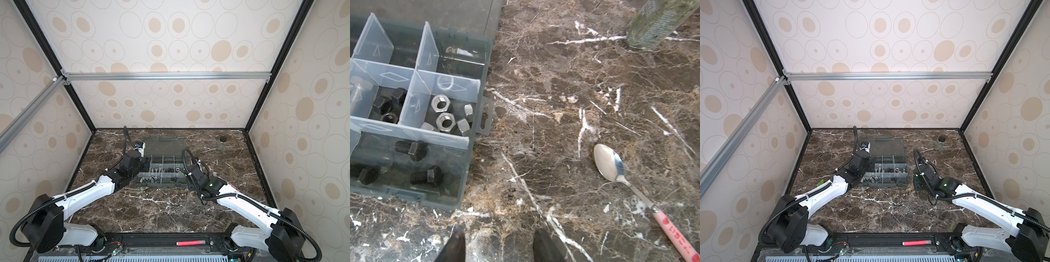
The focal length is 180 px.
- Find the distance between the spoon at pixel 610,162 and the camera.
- approx. 9.9 in
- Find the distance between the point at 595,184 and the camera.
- approx. 9.9 in
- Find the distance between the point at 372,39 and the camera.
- approx. 8.0 in
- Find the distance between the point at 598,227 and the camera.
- approx. 9.3 in
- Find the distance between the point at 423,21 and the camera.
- approx. 10.8 in
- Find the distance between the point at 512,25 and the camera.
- approx. 12.0 in
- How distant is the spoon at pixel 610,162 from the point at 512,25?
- approx. 9.7 in
